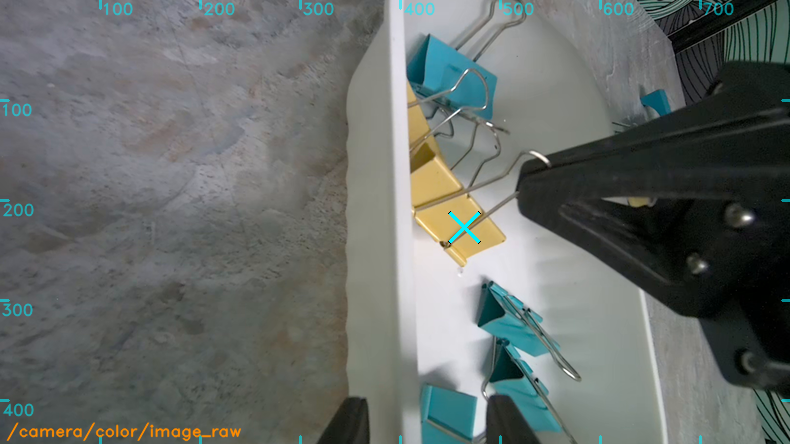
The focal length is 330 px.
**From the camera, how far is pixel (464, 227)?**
Somewhere near 6.9 in.

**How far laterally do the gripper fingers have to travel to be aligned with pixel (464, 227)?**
Roughly 0.8 in right for pixel (464, 227).

